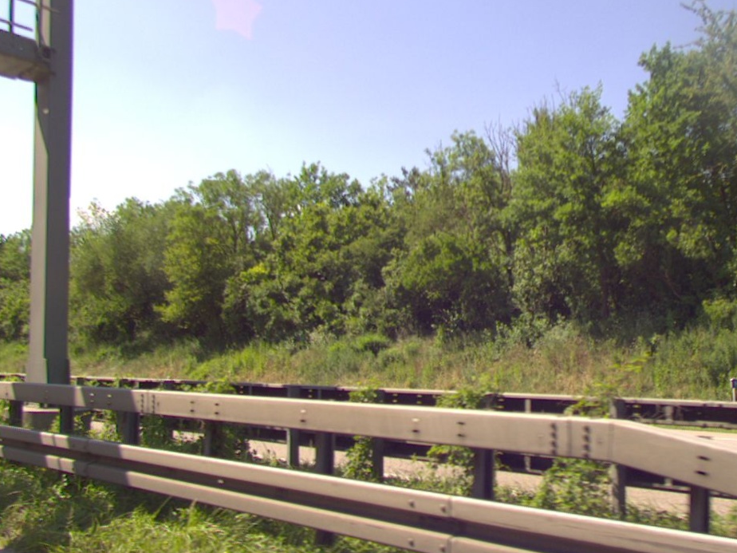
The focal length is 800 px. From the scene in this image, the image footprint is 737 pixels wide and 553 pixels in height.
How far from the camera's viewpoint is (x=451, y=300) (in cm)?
4277

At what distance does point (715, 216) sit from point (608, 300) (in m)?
5.74

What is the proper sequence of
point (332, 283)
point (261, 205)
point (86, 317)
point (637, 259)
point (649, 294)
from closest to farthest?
point (637, 259) < point (649, 294) < point (332, 283) < point (261, 205) < point (86, 317)

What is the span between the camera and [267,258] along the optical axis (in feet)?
187

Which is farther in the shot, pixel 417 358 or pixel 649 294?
pixel 417 358

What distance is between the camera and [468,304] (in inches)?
1512

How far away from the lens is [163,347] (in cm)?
6010

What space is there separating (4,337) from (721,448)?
85719 mm

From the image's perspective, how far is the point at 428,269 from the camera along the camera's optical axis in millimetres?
40985

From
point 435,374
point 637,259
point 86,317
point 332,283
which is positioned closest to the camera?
point 637,259

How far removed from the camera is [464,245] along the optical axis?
39162 millimetres

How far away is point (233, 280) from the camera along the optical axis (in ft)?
162

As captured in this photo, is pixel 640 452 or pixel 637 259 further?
pixel 637 259

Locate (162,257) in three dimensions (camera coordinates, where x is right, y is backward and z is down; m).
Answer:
(-14.55, -59.01, -1.26)

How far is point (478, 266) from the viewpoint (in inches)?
1511

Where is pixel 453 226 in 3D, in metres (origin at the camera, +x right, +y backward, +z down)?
(4.84, -45.14, -2.74)

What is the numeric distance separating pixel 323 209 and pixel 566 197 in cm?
2810

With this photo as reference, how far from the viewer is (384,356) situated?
38380 mm

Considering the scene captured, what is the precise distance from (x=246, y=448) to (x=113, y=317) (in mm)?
48639

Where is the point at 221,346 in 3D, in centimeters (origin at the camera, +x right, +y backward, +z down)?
(-963, -5378, 457)

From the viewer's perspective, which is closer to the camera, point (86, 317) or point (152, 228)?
point (152, 228)

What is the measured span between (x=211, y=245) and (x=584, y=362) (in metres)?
30.1

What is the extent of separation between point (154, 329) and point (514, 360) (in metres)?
36.0
